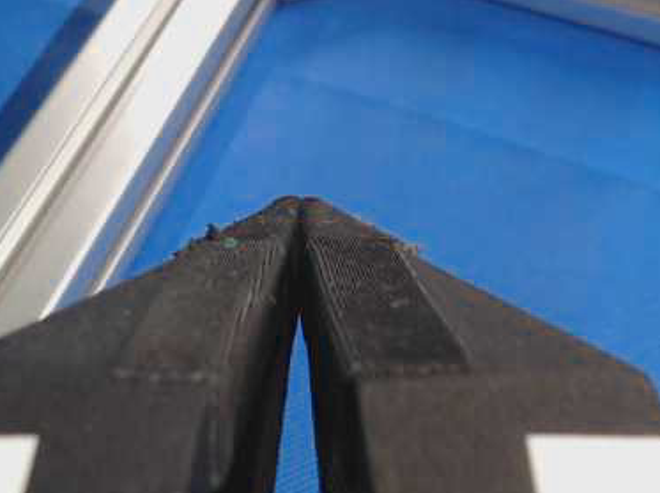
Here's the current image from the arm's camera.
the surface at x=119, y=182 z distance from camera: 253mm
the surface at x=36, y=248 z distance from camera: 245mm
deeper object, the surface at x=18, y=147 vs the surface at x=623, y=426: the surface at x=18, y=147
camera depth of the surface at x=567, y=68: 323mm
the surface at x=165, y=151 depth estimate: 276mm
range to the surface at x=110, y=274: 258mm
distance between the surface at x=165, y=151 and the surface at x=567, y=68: 122mm
